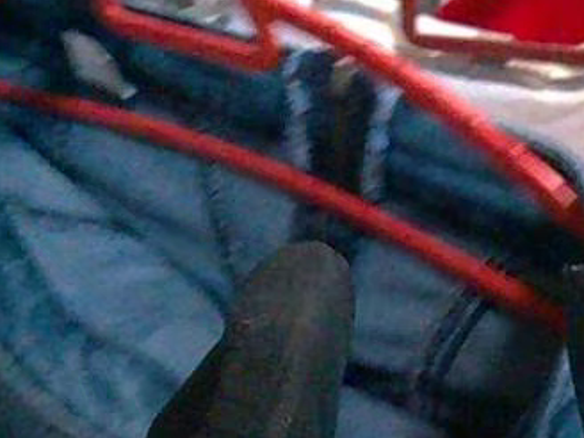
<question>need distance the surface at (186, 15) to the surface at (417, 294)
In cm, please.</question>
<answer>10.3 cm</answer>
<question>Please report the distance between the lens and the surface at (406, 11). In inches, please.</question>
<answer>10.6 in</answer>
